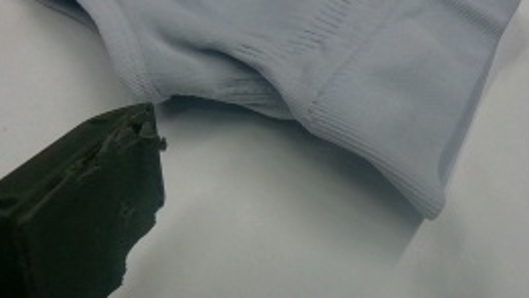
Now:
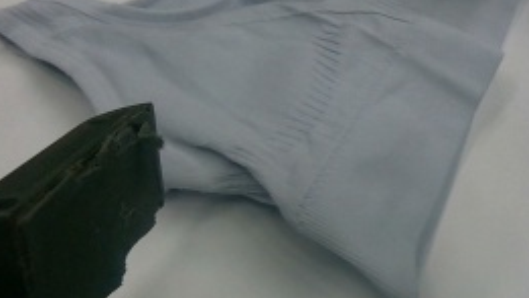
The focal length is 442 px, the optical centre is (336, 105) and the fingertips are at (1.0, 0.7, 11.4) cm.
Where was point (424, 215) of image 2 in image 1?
[447, 132]
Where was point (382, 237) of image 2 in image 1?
[403, 140]
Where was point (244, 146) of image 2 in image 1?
[252, 45]
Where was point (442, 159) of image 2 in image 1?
[465, 82]
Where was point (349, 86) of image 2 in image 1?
[365, 6]
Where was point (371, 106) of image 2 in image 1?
[389, 24]
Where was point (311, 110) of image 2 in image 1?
[324, 24]
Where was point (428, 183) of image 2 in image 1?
[450, 103]
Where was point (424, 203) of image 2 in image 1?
[446, 121]
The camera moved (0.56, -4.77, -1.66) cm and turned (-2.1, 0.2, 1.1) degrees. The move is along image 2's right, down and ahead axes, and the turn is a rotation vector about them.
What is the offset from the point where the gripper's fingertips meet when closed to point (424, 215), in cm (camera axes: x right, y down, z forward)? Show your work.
In image 1: (447, 132)
Lens distortion: small
With the camera's turn undone = (447, 132) rotated by (2.1, -0.2, -1.1) degrees = (446, 114)
Disparity in y = 114 - 215 = -101 px
Pixels from centre = 114 - 105 = 9 px
Depth = (focal length * move down - pixels from centre * move ahead) / disparity = (442 * (-4.77) - 9 * (-1.66)) / (-101) = (-2108.34 - (-14.94)) / (-101) = -2093.4 / (-101) = 20.7 cm
Right of the camera = (x - centre x) * depth / focal length = (424 - 336) * 20.7 / 442 = 4.1 cm
Down from the camera = (y - centre y) * depth / focal length = (215 - 105) * 20.7 / 442 = 5.2 cm
From the fingertips = (right, down, depth) - fingertips = (4.1, 5.2, 20.7) - (1.0, 0.7, 11.4) = (3.1, 4.5, 9.3) cm
Between the fingers? no
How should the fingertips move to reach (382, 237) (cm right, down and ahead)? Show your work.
In image 1: (403, 140)
Lens distortion: small
With the camera's turn undone = (403, 140) rotated by (2.1, -0.2, -1.1) degrees = (402, 122)
Disparity in y = 122 - 237 = -115 px
Pixels from centre = 122 - 105 = 17 px
Depth = (focal length * move down - pixels from centre * move ahead) / disparity = (442 * (-4.77) - 17 * (-1.66)) / (-115) = (-2108.34 - (-28.22)) / (-115) = -2080.12 / (-115) = 18.1 cm
Right of the camera = (x - centre x) * depth / focal length = (382 - 336) * 18.1 / 442 = 1.9 cm
Down from the camera = (y - centre y) * depth / focal length = (237 - 105) * 18.1 / 442 = 5.4 cm
From the fingertips = (right, down, depth) - fingertips = (1.9, 5.4, 18.1) - (1.0, 0.7, 11.4) = (0.9, 4.7, 6.7) cm
Between the fingers? no
